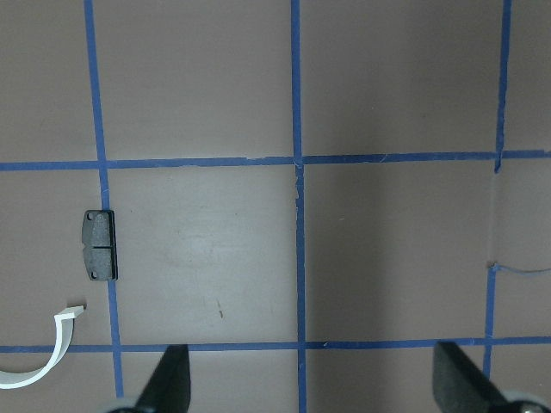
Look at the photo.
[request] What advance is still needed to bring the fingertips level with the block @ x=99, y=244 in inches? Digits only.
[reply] 13.1
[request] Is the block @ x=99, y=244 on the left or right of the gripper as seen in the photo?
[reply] left
